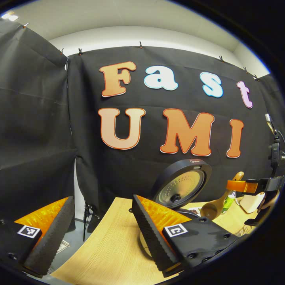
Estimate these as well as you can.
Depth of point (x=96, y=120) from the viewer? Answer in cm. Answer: around 91.1 cm
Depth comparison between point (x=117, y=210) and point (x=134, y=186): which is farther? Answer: point (x=134, y=186)
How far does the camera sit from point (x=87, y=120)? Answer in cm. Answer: around 91.0 cm
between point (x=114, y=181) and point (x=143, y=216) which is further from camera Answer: point (x=114, y=181)
